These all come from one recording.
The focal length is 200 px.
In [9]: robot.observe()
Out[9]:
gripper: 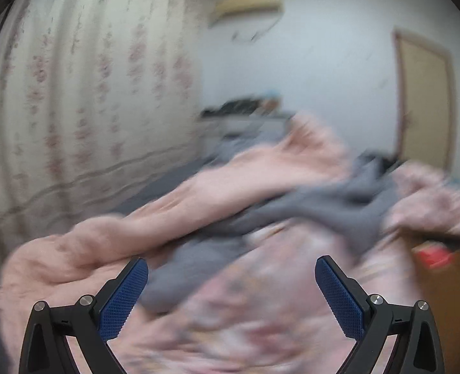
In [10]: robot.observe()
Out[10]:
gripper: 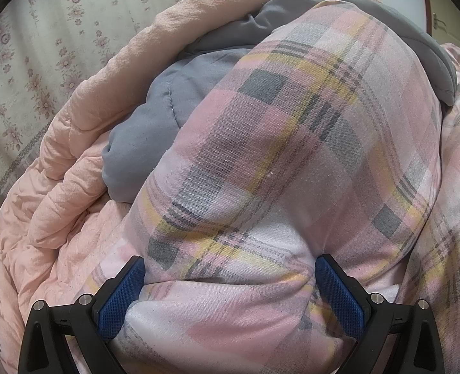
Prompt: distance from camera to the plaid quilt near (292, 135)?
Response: 6.6 cm or so.

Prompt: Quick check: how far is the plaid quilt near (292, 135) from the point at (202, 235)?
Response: Somewhere around 5.2 cm.

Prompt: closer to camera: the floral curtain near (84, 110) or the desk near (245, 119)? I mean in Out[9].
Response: Looks like the floral curtain.

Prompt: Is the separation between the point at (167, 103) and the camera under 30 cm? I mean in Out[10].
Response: Yes

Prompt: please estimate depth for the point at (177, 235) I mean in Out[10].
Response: Somewhere near 7.8 cm.

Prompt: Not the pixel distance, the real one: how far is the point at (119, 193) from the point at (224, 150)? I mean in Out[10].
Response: approx 11.0 cm

